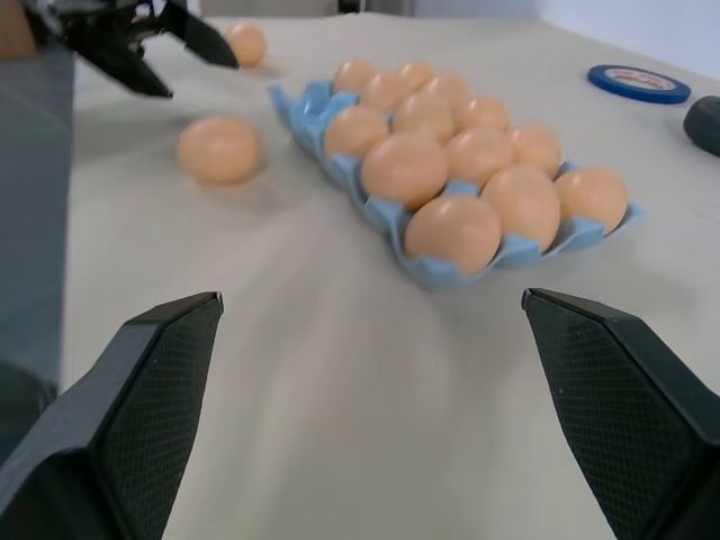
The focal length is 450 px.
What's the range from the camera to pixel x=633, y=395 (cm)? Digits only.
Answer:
6.6
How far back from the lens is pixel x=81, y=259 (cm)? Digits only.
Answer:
21.5
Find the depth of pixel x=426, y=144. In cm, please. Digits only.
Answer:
22.8
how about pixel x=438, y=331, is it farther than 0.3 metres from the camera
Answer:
no
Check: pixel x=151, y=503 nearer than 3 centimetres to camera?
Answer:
no
